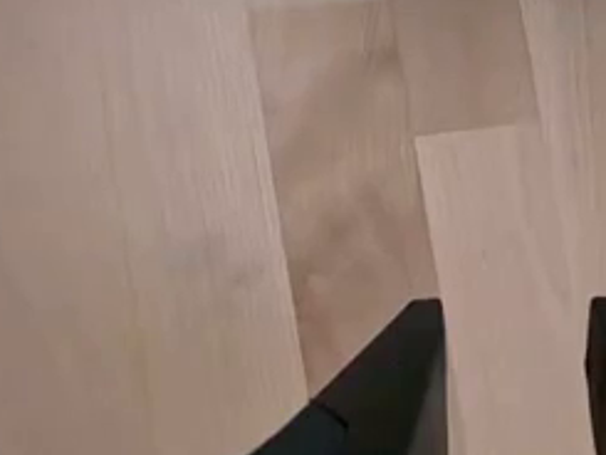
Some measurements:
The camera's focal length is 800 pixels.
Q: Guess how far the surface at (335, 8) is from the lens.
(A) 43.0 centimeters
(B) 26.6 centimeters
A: (B) 26.6 centimeters
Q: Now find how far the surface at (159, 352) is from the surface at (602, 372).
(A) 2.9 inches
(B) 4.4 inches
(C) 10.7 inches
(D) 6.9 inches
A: (D) 6.9 inches
